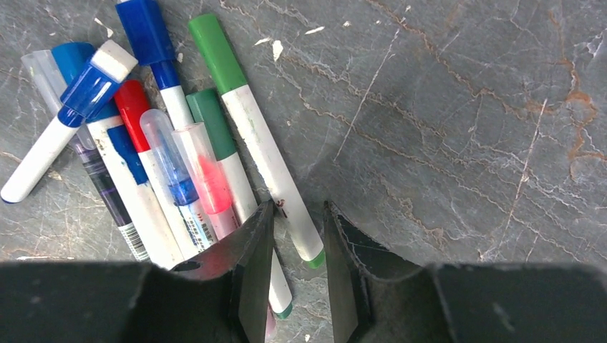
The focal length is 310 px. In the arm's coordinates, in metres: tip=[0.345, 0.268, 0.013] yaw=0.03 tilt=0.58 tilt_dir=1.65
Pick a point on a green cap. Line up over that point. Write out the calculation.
Green cap: pixel (205, 30)
Where the gripper would land: (298, 207)
Error right in the image: about -0.036 m
Error up in the image: about 0.078 m
Image right, in the arm's axes = (cos(yaw), sin(yaw)) = (cos(0.03), sin(0.03)) = (1.000, 0.030)
Image up, in the arm's axes = (-sin(yaw), cos(yaw)) = (-0.030, 1.000)
Move = error right * image right + error up * image up = -0.036 * (1.000, 0.030) + 0.078 * (-0.030, 1.000) = (-0.038, 0.077) m
Target = tip + move = (0.345, 0.268) + (-0.038, 0.077) = (0.307, 0.345) m
Distance to move = sqrt((-0.038)^2 + 0.077^2) = 0.086 m
Lined up to begin with (within 0.02 m)? 0.086 >= 0.02, so no
